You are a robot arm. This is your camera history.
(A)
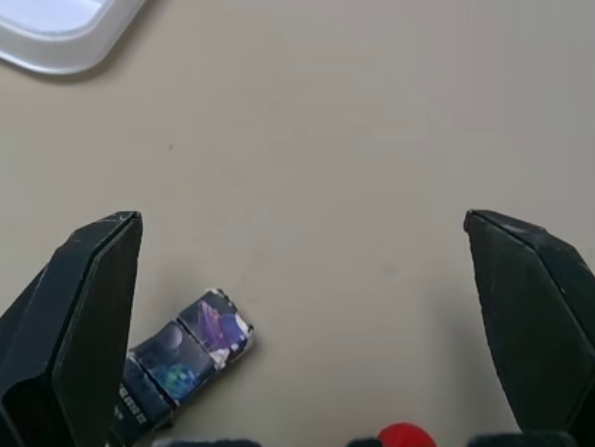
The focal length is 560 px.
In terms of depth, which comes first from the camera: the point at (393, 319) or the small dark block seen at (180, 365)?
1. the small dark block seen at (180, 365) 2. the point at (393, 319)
1
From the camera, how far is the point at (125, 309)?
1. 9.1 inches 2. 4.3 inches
2
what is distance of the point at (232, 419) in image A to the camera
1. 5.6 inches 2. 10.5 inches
1
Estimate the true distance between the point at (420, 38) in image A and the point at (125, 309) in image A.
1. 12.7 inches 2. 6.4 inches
2
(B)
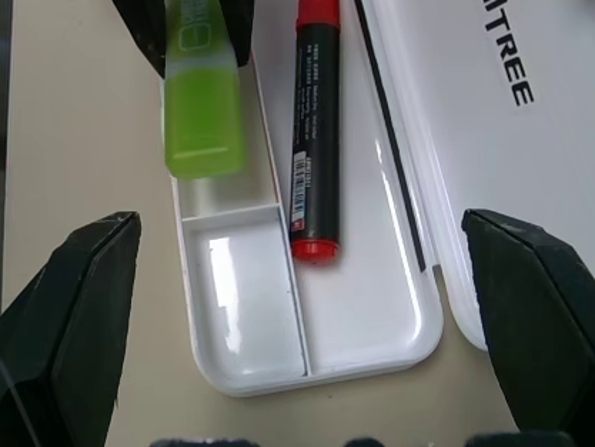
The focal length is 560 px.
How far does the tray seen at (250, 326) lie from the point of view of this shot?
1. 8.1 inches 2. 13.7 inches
1
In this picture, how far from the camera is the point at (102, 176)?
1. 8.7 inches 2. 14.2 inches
1
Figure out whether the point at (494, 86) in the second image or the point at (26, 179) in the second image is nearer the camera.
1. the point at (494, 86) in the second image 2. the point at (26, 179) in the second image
1
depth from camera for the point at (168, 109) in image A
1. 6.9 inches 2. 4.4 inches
1
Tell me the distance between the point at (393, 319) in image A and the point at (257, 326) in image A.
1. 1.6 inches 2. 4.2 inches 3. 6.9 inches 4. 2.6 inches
1
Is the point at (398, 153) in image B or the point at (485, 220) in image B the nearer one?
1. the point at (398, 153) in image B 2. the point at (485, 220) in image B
2
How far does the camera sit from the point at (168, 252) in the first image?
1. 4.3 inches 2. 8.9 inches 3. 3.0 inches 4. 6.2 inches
4
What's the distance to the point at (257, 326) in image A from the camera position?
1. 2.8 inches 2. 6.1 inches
2
